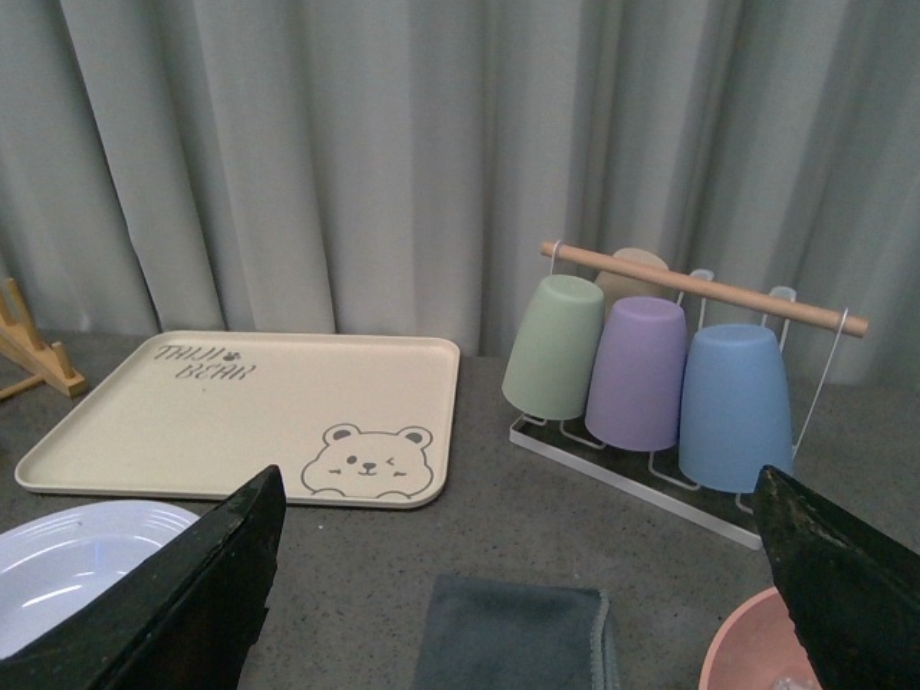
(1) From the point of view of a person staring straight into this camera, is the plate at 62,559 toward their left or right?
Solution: right
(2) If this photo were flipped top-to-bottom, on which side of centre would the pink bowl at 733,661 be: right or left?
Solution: right
